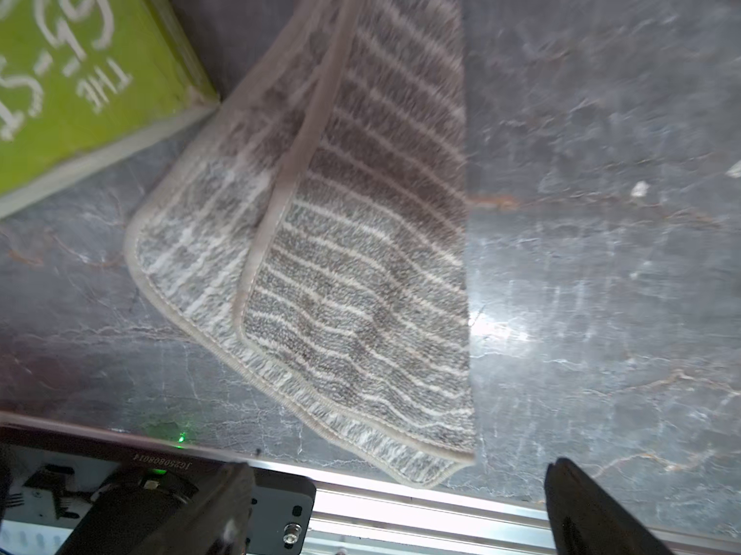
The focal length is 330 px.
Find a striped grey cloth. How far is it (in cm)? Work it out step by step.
Pixel: (297, 234)
Edges: (126, 250), (464, 240)
Apparent span = √((464 - 126)² + (250 - 240)²) = 338 px
Actual span ≈ 16.8 cm
Depth = focal length · actual span / apparent span = 330 · 16.8 / 338 = 16.4 cm
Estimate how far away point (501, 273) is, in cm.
17.6
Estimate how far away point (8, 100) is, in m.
0.113
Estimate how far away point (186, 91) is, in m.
0.119
